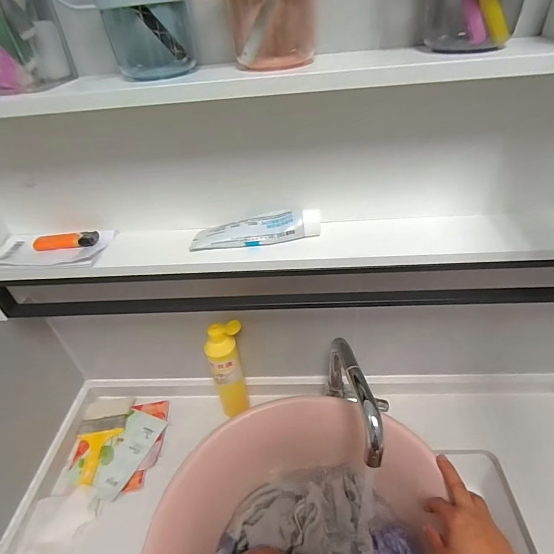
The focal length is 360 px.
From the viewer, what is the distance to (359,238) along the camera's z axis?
0.471 meters

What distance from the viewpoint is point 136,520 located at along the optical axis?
0.624 m

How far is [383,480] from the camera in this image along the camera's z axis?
60.9cm

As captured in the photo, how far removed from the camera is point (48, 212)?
1.873 ft

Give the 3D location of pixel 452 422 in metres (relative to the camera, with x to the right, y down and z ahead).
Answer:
(0.335, 0.279, 0.695)

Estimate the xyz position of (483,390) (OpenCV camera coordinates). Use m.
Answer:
(0.405, 0.223, 0.714)

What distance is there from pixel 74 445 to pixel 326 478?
18.97 inches

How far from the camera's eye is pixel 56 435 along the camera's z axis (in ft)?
2.239

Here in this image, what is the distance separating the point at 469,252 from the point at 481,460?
0.478m

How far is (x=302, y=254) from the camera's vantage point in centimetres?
46.9

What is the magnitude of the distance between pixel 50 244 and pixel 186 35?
32.8 centimetres

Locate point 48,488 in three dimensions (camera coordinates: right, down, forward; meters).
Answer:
(-0.400, 0.370, 0.637)

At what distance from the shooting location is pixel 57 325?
0.682 m

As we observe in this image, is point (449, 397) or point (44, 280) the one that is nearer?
point (44, 280)

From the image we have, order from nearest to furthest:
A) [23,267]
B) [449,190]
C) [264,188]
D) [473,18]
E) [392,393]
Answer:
[473,18], [23,267], [449,190], [264,188], [392,393]

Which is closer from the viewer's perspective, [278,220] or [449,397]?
[278,220]

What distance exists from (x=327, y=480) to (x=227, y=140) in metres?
0.609

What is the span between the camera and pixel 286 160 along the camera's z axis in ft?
1.988

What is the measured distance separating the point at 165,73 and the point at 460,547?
0.603 meters

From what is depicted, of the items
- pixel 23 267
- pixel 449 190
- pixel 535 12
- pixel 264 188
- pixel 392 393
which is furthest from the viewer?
pixel 392 393

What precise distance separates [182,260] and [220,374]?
25.7cm

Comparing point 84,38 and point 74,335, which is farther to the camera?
point 74,335

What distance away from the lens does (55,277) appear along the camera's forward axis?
45.6 cm
